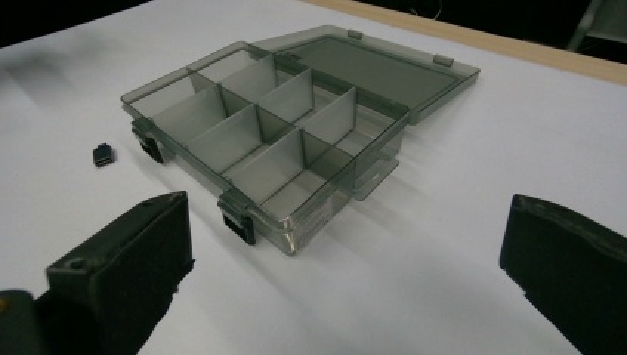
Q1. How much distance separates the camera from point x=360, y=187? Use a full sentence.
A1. The camera is separated from point x=360, y=187 by 19.3 cm.

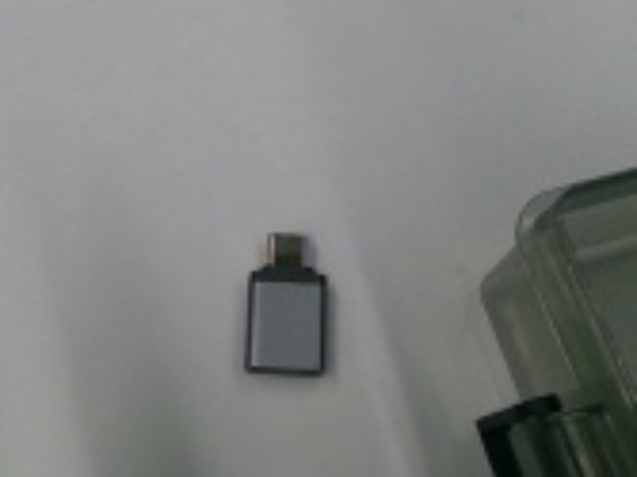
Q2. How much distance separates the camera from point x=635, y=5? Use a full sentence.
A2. The camera is separated from point x=635, y=5 by 19.0 cm.

